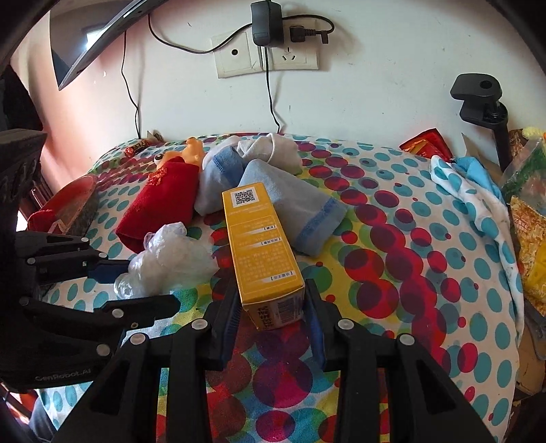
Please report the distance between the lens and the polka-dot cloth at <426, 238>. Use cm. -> Roughly 15.3 centimeters.
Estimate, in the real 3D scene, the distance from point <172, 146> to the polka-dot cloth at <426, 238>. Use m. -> The distance is about 0.453 meters.
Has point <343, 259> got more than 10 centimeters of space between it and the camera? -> Yes.
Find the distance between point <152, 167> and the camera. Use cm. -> It's 32.5 centimeters away.
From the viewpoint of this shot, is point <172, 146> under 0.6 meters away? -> Yes.
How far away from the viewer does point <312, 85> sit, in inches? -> It's 9.9 inches away.
